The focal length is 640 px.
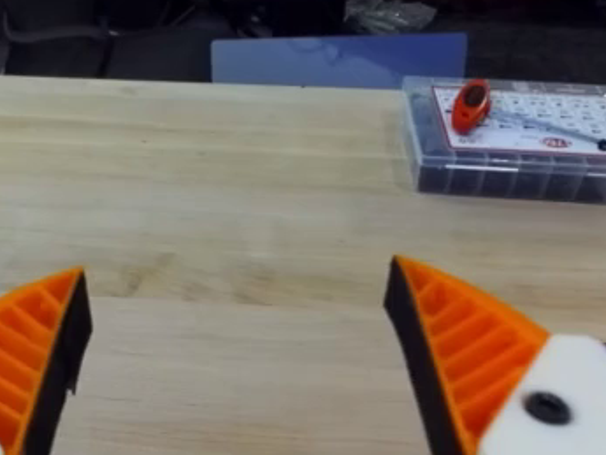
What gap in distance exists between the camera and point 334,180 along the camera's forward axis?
52.0 centimetres

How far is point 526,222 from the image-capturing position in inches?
19.37

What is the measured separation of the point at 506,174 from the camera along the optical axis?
19.84 inches

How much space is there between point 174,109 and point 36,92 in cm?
14.4

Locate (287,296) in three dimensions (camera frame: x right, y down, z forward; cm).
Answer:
(-1.1, 4.3, 40.9)

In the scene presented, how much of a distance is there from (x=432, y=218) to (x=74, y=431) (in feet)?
0.961

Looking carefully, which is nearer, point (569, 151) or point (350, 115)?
point (569, 151)

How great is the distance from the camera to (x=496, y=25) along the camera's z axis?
10.735 feet

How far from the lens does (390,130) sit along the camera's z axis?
1.932ft

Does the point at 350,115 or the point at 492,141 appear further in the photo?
the point at 350,115

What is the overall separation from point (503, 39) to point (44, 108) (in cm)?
291.5

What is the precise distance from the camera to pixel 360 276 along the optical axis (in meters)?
0.430

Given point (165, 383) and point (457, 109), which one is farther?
point (457, 109)

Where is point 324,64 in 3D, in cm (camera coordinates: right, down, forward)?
(4.7, -38.7, 153.3)

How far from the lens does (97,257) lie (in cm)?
42.4

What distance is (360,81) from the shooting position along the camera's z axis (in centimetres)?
156.3

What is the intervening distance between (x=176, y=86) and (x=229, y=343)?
34.2cm

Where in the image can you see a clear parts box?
(548, 139)
